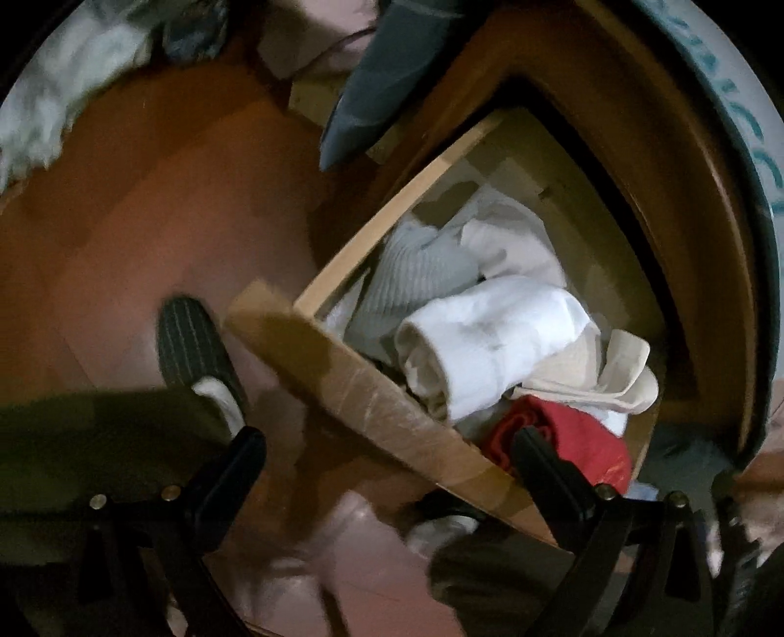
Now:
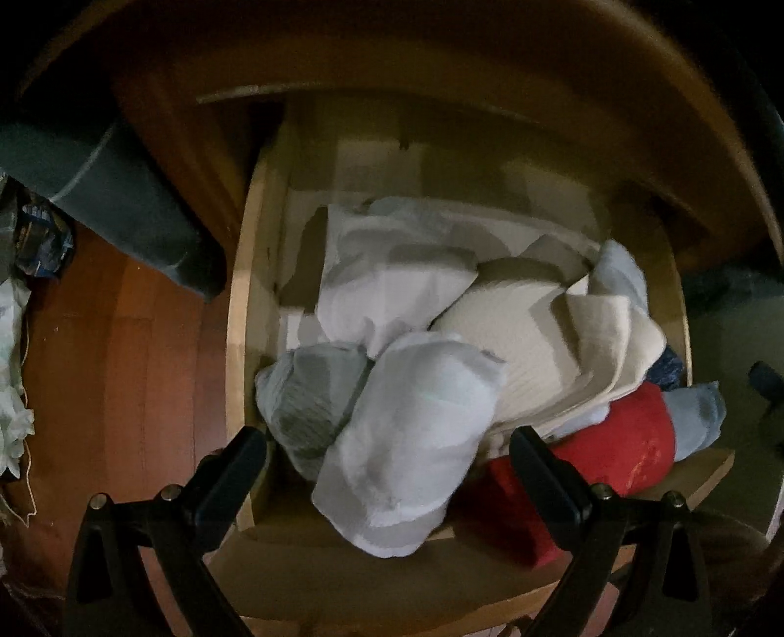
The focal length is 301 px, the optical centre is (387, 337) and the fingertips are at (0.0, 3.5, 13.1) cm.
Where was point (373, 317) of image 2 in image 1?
[509, 252]
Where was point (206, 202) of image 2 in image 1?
[441, 108]
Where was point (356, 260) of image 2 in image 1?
[509, 220]
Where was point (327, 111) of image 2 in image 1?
[523, 136]
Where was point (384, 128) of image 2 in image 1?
[543, 175]
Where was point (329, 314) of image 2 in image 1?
[474, 233]
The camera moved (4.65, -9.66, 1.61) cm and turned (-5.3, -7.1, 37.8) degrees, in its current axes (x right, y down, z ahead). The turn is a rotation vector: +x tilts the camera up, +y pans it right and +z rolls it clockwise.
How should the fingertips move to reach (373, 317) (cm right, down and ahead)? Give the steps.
Same point in image 1: (509, 252)
Lens distortion: too large to triangulate
Depth ≈ 13.6 cm
Right of the camera = (x - centre x) · depth / focal length = (373 - 387) · 13.6 / 301 = -0.6 cm
Down from the camera = (y - centre y) · depth / focal length = (317 - 337) · 13.6 / 301 = -0.9 cm
Offset = (right, down, depth) - fingertips = (-0.6, -0.9, 13.6) - (0.0, 3.5, 13.1) = (-0.6, -4.4, 0.5) cm
If I closed now, would that point be between the fingertips? no
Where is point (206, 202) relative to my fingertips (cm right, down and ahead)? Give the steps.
Same point in image 1: (441, 108)
Lens distortion: too large to triangulate
Depth ≈ 13.7 cm
Right of the camera ≈ -10.4 cm
Down from the camera ≈ -7.7 cm
Offset = (right, down, depth) - fingertips = (-10.4, -7.7, 13.7) - (0.0, 3.5, 13.1) = (-10.4, -11.2, 0.6) cm
If I closed now, would that point be between the fingertips? no
